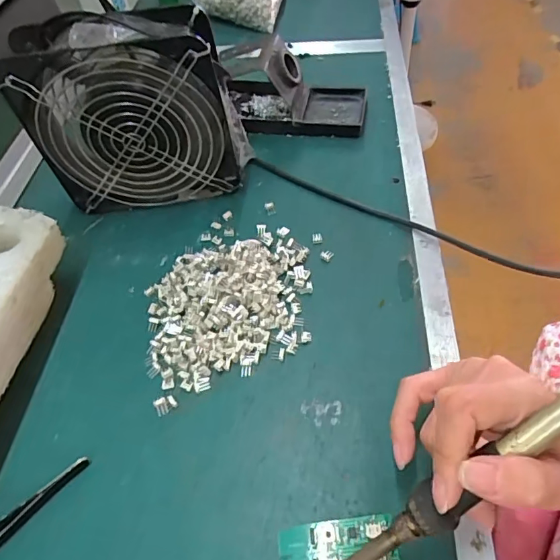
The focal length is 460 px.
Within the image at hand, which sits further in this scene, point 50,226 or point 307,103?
point 307,103

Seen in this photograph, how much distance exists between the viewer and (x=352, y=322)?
0.338m

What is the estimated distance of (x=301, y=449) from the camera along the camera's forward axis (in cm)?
29.2

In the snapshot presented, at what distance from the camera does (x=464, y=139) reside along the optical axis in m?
1.541

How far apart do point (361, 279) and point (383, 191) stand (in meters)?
0.097

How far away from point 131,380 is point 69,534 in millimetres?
92

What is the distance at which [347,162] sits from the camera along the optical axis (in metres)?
0.434

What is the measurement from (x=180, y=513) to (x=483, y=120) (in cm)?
169.8

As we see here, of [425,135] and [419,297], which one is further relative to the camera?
[425,135]

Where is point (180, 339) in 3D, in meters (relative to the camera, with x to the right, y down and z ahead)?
(-0.070, 0.042, 0.340)

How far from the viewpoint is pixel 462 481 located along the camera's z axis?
199 millimetres

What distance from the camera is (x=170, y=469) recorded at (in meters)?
0.294

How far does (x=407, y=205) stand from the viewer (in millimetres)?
391

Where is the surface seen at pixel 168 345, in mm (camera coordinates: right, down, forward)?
(-79, 46, 339)

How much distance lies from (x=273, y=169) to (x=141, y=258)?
5.77 inches

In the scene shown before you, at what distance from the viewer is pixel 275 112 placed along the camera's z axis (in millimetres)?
481

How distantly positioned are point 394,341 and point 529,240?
1380 mm

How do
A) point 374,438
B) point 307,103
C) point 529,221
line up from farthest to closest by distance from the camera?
point 529,221
point 307,103
point 374,438

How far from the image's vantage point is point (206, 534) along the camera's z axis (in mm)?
273

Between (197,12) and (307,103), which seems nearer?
(197,12)

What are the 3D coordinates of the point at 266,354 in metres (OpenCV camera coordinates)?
(-0.008, 0.052, 0.331)

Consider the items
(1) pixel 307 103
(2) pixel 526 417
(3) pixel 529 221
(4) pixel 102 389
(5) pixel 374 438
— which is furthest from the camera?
(3) pixel 529 221

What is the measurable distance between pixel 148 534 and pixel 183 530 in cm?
1.9
